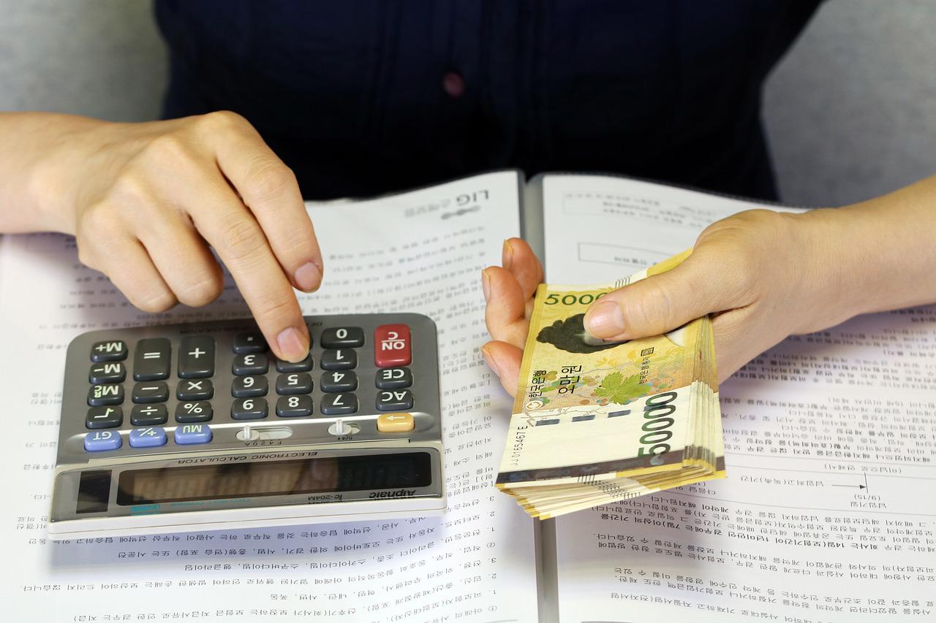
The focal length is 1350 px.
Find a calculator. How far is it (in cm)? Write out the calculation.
Location: (248, 429)
Endpoints: (60, 442), (439, 412)
Size in the image = √((439 - 60)² + (442 - 412)²) = 380 px
Real size ≈ 15.0 cm
Depth = focal length × real size / size in the image = 1350 × 15.0 / 380 = 53.3 cm
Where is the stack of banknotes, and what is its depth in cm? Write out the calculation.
Location: (609, 409)
Endpoints: (497, 483), (711, 339)
Size in the image = √((711 - 497)² + (483 - 339)²) = 258 px
Real size ≈ 9.5 cm
Depth = focal length × real size / size in the image = 1350 × 9.5 / 258 = 49.7 cm
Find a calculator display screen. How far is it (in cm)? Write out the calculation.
Location: (274, 477)
Endpoints: (120, 488), (428, 469)
Size in the image = √((428 - 120)² + (488 - 469)²) = 309 px
Real size ≈ 11.8 cm
Depth = focal length × real size / size in the image = 1350 × 11.8 / 309 = 51.6 cm
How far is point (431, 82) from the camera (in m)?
0.70
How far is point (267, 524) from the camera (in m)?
0.51
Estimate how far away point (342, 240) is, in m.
0.63
